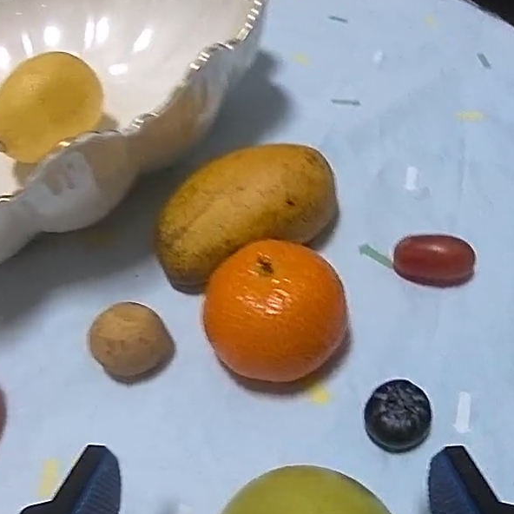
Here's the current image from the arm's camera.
To tow the lemon closer to the centre of the photo, which side of it should the rope be tied to, right or left?
Answer: right
If sunlight bounced off a mirror at the red grape tomato at <434, 260> and landed on the lemon, which way in the frame would the reflected light travel, left or right?
Answer: left
Which of the red grape tomato at <434, 260> or the blueberry would a wiper moving upward from the image's bottom border reach sooner?
Answer: the blueberry
If the arm picks up the red grape tomato at <434, 260> and sets it down on the mango, is its sideways motion in the image rightward?
Answer: no
If the arm must approach the blueberry from the side without crossing over the mango in the image, should it come from the right or left?
Answer: right
After a horizontal flip of the picture, which one should I tell a viewer is the rightmost, the blueberry or the big orange at <276, 309>?
Answer: the big orange
